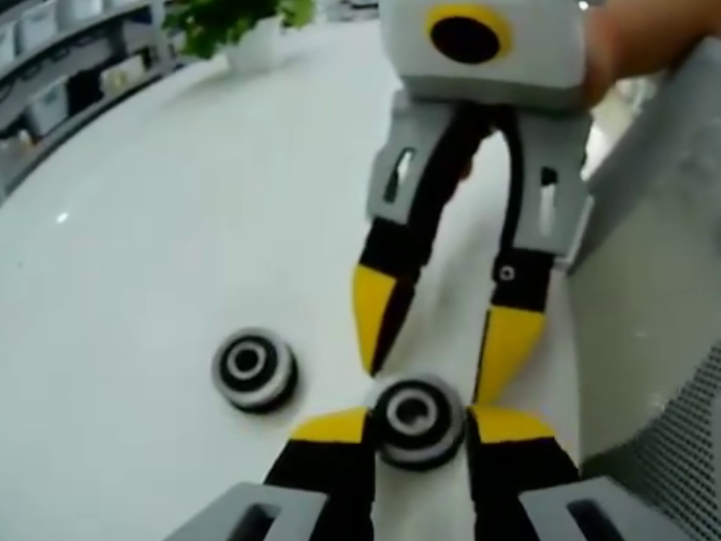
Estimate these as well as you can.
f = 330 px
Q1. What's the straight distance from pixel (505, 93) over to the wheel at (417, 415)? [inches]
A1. around 5.2 inches

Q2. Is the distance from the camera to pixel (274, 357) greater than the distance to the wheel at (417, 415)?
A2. yes

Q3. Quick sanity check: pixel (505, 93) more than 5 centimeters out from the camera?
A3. yes

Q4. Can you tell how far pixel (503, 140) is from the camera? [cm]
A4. around 31.5 centimeters

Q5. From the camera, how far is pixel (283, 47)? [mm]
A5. around 880 millimeters

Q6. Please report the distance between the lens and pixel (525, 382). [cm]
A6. around 14.6 centimeters

